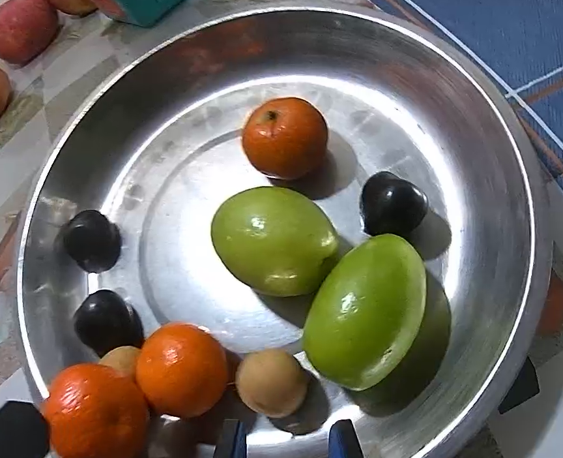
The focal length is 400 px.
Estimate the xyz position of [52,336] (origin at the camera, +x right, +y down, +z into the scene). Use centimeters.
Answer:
(-10.9, 4.5, 16.2)

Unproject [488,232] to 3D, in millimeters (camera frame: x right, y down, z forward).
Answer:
(77, -2, 137)

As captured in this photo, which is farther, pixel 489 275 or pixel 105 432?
pixel 489 275

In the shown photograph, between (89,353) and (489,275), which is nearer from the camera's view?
(489,275)

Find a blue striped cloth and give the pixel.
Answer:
(513, 4)

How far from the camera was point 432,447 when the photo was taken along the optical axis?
98mm

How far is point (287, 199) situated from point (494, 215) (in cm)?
7.7

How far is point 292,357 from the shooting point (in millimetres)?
137

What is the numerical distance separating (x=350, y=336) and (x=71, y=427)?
0.096m

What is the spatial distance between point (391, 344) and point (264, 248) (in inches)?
2.04

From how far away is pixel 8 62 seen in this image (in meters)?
0.302

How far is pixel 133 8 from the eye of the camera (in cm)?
24.6

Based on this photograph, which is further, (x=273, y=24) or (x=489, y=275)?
(x=273, y=24)

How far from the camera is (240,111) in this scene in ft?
0.666

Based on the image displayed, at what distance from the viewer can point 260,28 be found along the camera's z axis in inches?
7.49

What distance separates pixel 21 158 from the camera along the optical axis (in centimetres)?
24.9

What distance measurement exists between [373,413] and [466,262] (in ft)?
0.223

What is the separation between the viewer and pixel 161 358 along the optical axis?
13.2cm
